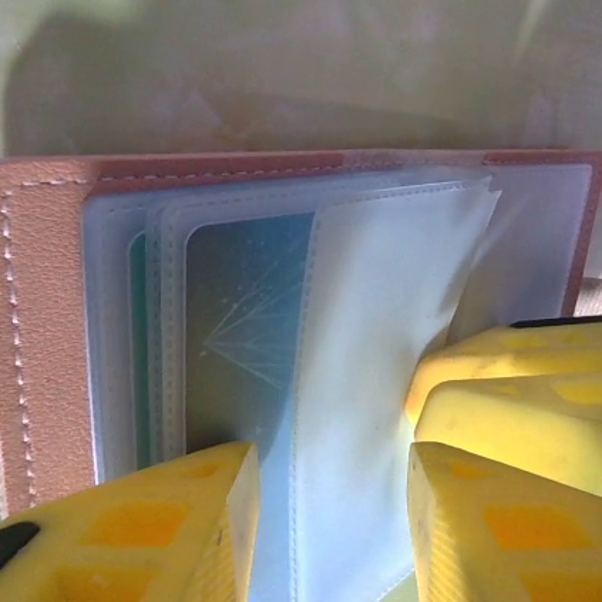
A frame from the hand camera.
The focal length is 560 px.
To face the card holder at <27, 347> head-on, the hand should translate 41 millimeters to the left and 25 millimeters up.
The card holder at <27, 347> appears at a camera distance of 76 millimeters.
